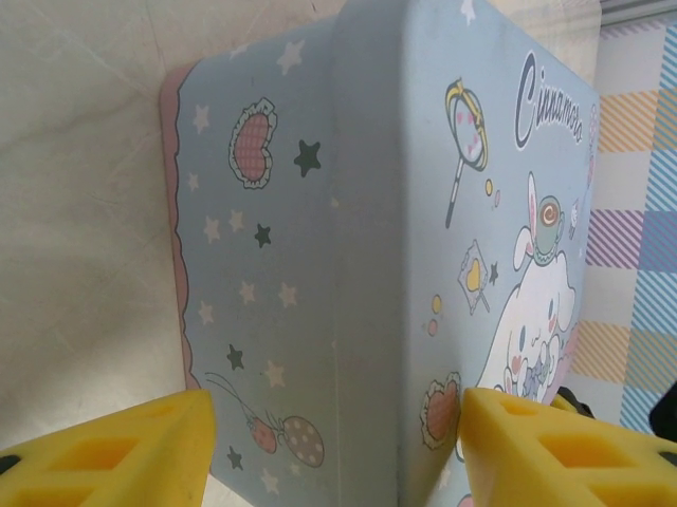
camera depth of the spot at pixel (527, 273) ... 5 inches
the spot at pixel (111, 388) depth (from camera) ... 4 inches
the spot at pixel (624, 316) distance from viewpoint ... 25 inches
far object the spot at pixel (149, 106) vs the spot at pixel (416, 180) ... The spot at pixel (149, 106)
